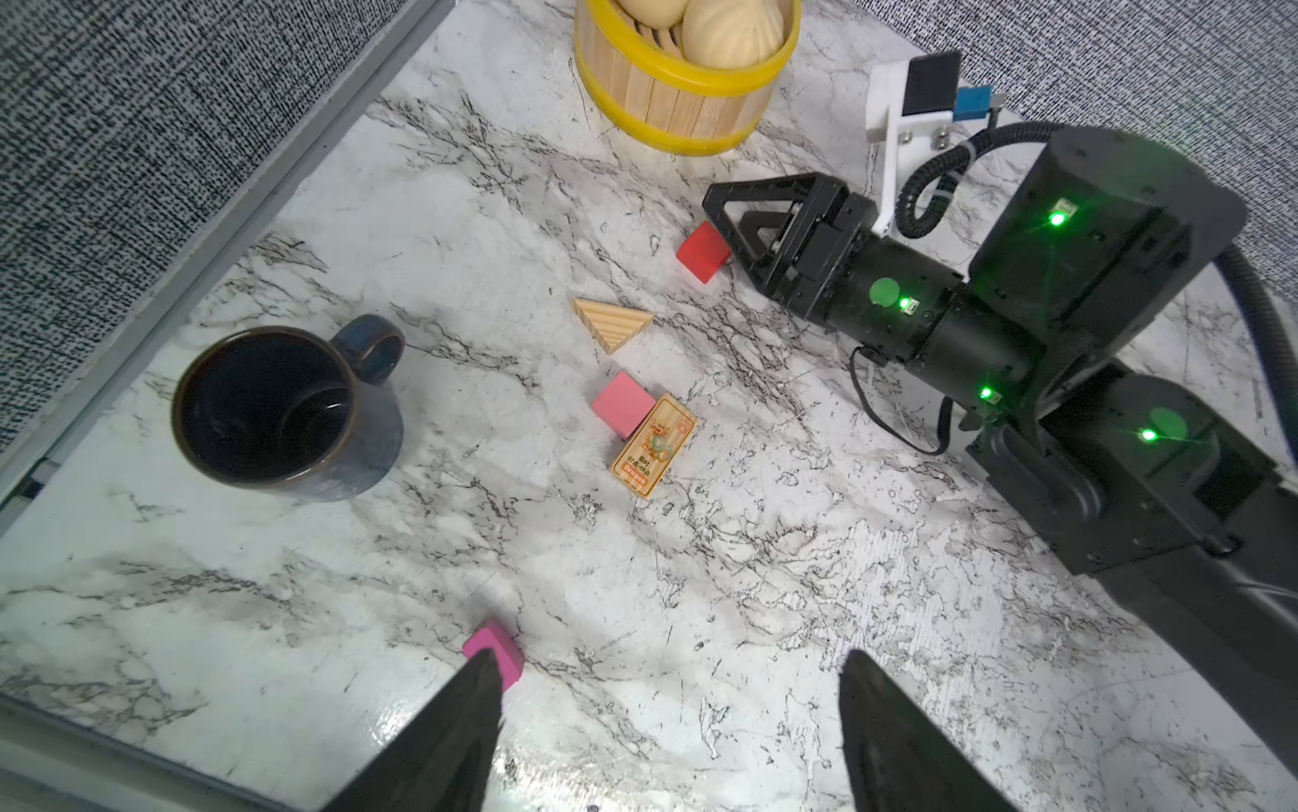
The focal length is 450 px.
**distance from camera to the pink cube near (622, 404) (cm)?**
That's 28.8 cm.

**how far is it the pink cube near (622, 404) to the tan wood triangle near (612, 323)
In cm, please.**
That's roughly 5.2 cm.

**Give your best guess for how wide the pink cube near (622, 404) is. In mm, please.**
Best guess: 30 mm.

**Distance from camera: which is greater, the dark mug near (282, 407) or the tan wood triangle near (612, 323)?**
The farther one is the tan wood triangle.

